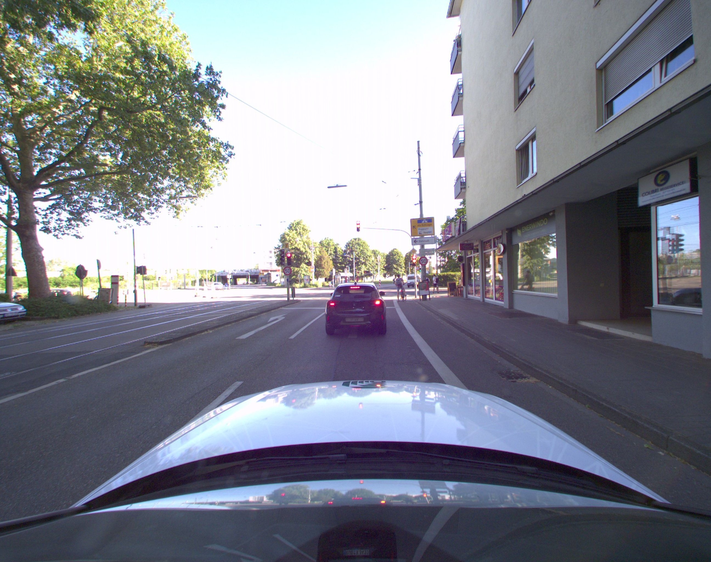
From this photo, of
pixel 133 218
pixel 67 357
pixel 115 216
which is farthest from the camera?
pixel 133 218

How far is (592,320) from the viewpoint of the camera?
22.2 feet

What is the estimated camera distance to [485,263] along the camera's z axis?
534 inches

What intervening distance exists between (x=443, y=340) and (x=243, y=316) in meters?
7.80

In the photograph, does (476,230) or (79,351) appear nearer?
(79,351)

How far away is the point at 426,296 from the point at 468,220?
7.61 meters

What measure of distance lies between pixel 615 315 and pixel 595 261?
146cm

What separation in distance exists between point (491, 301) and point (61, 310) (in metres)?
21.3

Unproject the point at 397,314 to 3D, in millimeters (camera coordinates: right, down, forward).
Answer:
(1534, 1462, 11133)

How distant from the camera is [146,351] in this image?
576 cm

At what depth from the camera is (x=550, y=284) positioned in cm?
899

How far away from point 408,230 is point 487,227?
7549 millimetres

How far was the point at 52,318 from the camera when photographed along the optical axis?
12980mm

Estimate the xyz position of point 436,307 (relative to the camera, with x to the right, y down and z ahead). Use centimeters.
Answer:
(361, 130, 1256)

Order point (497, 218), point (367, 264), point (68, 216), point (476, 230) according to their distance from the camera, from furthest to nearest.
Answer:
point (367, 264) > point (68, 216) > point (476, 230) > point (497, 218)

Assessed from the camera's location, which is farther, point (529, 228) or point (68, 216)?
point (68, 216)

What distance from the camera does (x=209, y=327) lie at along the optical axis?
8.19 metres

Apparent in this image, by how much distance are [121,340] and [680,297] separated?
1219 centimetres

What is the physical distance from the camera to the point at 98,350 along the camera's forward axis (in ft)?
19.3

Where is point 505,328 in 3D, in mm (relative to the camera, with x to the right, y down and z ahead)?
(3778, 1269, 6904)

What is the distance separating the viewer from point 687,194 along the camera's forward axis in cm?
430

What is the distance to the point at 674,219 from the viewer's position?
4.92 m

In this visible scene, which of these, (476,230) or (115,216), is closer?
(476,230)
